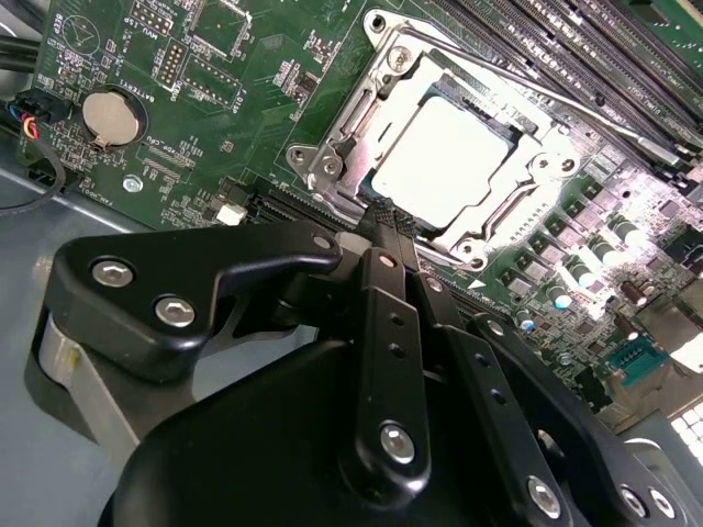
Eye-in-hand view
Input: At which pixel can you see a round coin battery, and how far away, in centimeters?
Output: (113,118), 15.9 cm
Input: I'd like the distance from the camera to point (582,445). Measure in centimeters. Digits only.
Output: 8.6
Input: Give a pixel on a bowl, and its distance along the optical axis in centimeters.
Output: Not in view
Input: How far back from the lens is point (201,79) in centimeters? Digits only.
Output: 15.8
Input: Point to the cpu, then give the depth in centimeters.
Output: (445,165), 16.8 cm
